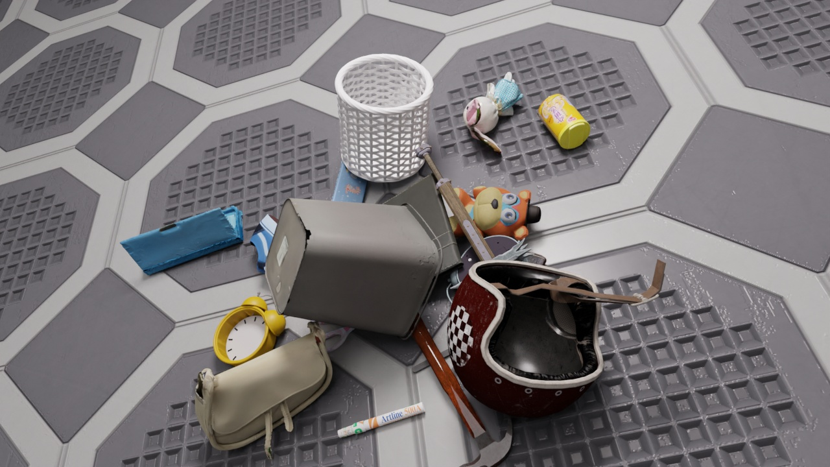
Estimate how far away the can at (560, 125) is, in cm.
119.5
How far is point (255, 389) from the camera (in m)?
0.895
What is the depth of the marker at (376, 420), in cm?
96.3
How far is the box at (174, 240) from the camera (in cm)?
126.7
